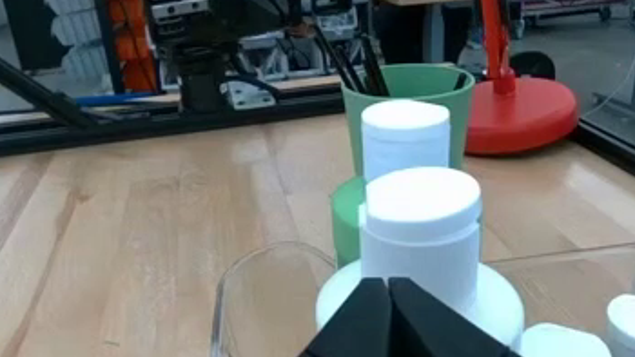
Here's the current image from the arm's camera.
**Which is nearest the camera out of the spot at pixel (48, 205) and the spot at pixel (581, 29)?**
the spot at pixel (48, 205)

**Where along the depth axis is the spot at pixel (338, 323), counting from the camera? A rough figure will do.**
83 millimeters

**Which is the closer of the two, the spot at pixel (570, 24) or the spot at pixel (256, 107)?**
the spot at pixel (256, 107)

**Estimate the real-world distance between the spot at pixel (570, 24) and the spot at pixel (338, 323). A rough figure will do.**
5149 millimeters

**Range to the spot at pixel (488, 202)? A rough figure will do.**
479 millimeters

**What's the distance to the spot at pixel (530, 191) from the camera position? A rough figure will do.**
493 millimeters

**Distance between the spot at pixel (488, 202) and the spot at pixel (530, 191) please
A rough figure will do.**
43 millimeters

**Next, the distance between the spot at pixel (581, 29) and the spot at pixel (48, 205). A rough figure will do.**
4635 millimeters

